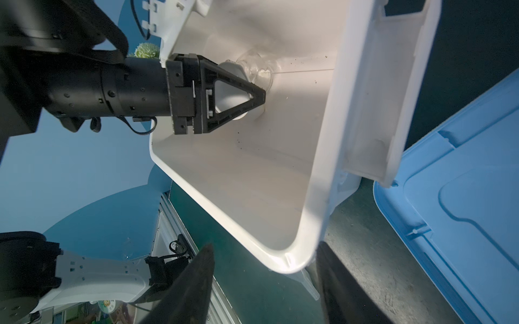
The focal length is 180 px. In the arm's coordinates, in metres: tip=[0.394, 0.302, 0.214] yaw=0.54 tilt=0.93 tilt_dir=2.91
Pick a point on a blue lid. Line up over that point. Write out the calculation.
Blue lid: pixel (447, 205)
Going straight down, the gripper lands at: (290, 238)
Error right in the image ≈ 0.078 m
Error up in the image ≈ 0.008 m
Image right, in the arm's axes = (cos(yaw), sin(yaw)) = (cos(0.54), sin(0.54)) = (0.858, 0.514)
Image up, in the arm's axes = (-sin(yaw), cos(yaw)) = (-0.514, 0.858)
Move = error right × image right + error up × image up = 0.078 × (0.858, 0.514) + 0.008 × (-0.514, 0.858) = (0.063, 0.047) m
Goal = tip + move = (0.394, 0.302) + (0.063, 0.047) = (0.457, 0.349) m
Distance to move = √(0.063² + 0.047²) = 0.079 m
Lined up before moving (within 0.02 m)? 0.079 ≥ 0.02, so no
